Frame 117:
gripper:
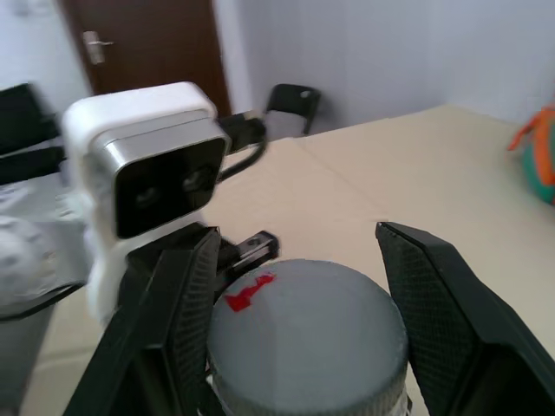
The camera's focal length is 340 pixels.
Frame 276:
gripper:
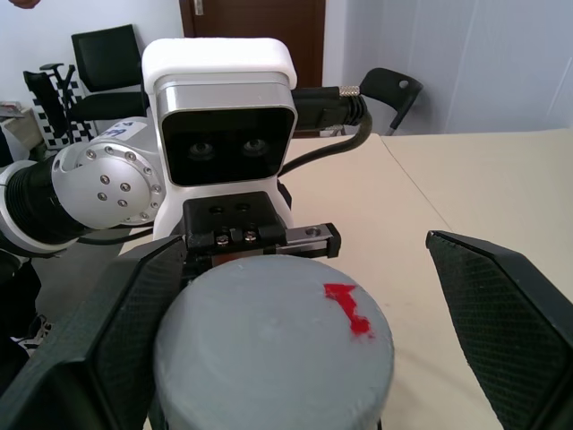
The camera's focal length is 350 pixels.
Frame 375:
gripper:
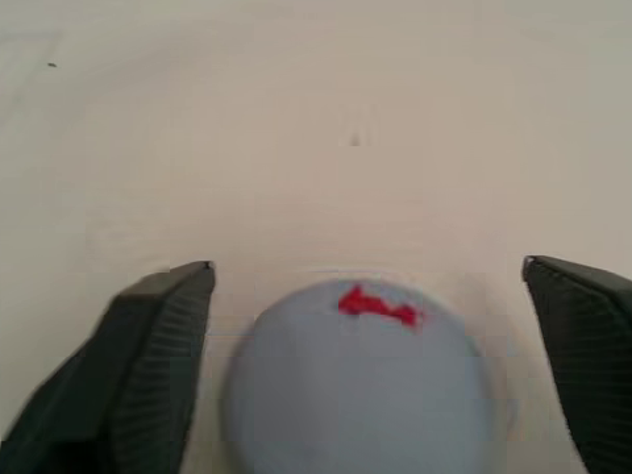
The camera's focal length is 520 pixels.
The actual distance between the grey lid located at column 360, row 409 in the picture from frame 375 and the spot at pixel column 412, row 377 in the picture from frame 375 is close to 0.011m.
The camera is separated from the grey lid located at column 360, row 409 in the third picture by 0.083m.
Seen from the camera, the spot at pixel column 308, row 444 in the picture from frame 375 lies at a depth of 0.080m.
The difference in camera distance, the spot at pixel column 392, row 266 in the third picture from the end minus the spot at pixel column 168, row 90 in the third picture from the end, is -0.025m.
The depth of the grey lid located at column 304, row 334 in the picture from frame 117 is 0.079m.
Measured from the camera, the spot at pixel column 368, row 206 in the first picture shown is 0.435m away.
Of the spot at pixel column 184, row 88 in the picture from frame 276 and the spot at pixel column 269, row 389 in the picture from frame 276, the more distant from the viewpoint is the spot at pixel column 184, row 88 in the picture from frame 276.
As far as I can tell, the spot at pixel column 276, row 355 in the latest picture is 0.093m from the camera.
